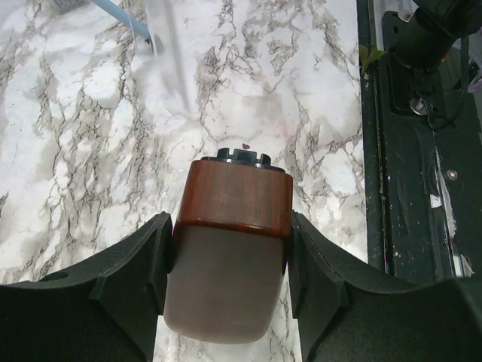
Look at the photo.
**Please report the distance between the lens and the brown metronome at (233, 224).
A. 9.8 cm
B. 5.9 cm**
A

**the brown metronome at (233, 224) how wide
A. 6.4 cm
B. 4.2 cm
C. 1.9 cm
D. 2.8 cm**
B

